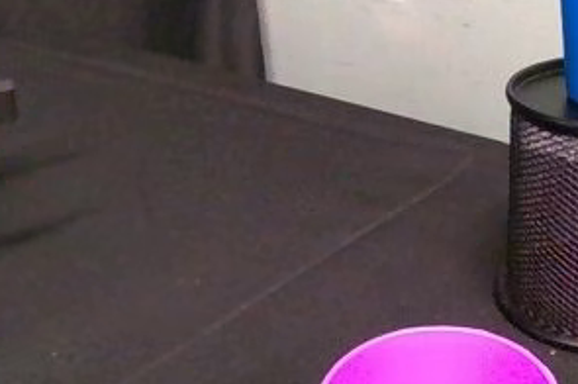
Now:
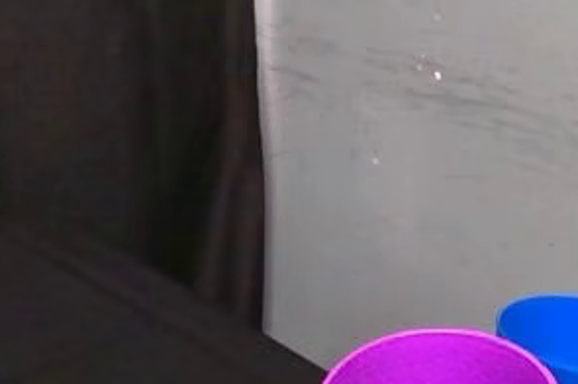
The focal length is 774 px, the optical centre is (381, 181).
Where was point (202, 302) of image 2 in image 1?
[221, 71]
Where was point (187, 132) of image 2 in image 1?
out of view
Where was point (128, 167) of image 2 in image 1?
out of view
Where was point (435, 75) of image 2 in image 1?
out of view
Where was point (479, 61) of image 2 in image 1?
out of view
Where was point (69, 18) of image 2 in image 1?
out of view
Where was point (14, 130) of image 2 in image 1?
out of view
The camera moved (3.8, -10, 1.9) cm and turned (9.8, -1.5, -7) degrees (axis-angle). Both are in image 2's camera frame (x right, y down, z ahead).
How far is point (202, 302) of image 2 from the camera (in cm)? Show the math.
Match in image 1: (221, 71)
Lens distortion: small
Without the rotation = (221, 71) rotated by (-9.8, 1.5, 7) degrees = (250, 187)
Shift in y = 187 - 302 = -115 px
Pixels from centre = 187 - 181 = 6 px
Depth = (focal length * move down - pixels from centre * move ahead) / shift = (774 * (-10) - 6 * 1.9) / (-115) = (-7740 - 11.4) / (-115) = -7751.4 / (-115) = 67.4 cm
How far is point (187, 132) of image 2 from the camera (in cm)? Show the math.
Match in image 1: out of view, so can't triangulate
Depth by eye ≈ 96.6 cm
